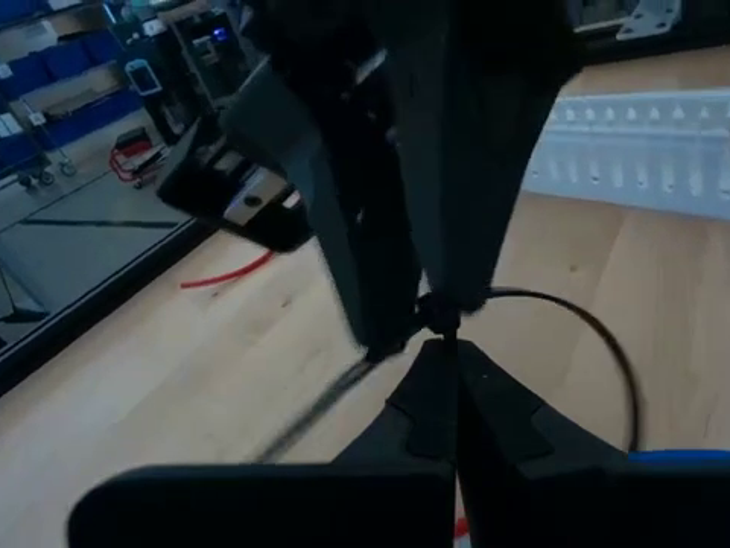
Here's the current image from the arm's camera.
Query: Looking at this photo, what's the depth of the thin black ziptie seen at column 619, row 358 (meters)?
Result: It's 0.193 m away.
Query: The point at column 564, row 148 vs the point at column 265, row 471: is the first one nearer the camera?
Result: no
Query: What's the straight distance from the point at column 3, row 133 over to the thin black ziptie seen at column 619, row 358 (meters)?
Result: Estimated: 4.629 m.
